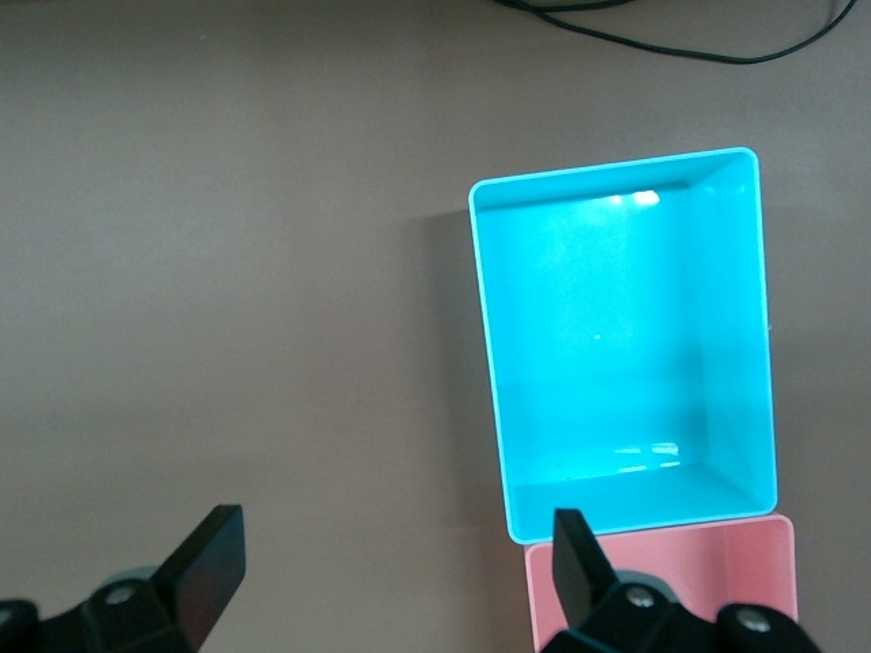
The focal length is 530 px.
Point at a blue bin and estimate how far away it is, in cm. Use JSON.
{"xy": [621, 271], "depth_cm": 54.0}
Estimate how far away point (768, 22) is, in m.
0.517
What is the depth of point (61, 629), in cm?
10.3
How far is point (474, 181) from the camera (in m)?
0.533
